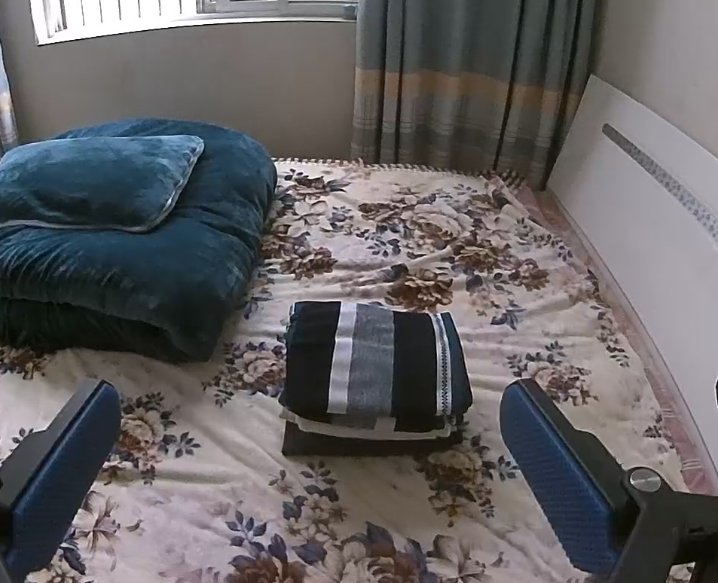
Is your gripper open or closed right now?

It is open.

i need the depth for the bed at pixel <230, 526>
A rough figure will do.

647mm

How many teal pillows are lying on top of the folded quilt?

There is one teal pillow on top of the folded quilt.

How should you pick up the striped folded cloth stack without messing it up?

Grip both sides gently and keep it level.

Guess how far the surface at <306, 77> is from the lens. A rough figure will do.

1575mm

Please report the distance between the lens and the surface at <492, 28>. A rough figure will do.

1394mm

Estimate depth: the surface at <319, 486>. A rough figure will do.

728mm

